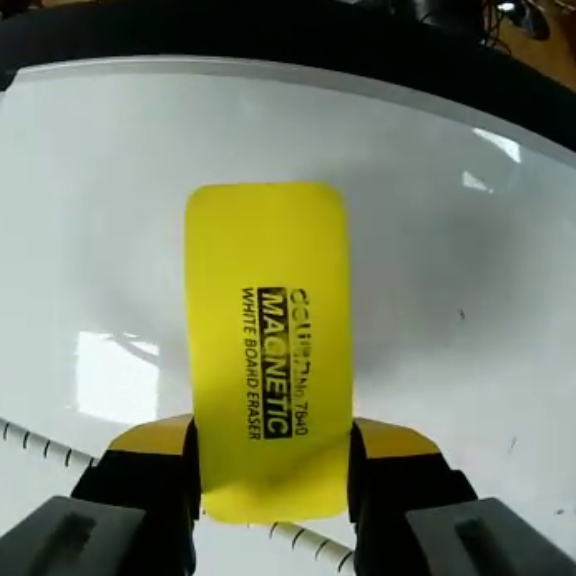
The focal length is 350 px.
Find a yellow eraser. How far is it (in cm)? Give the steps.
Location: (268, 249)
Opposite edges: (189, 354), (350, 350)
Span in the image = √((350 - 189)² + (354 - 350)²) = 161 px
Actual span ≈ 4.4 cm
Distance = focal length × actual span / span in the image = 350 × 4.4 / 161 = 9.6 cm
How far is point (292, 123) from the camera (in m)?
0.20
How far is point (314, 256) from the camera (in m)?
0.10
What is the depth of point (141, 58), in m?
0.20
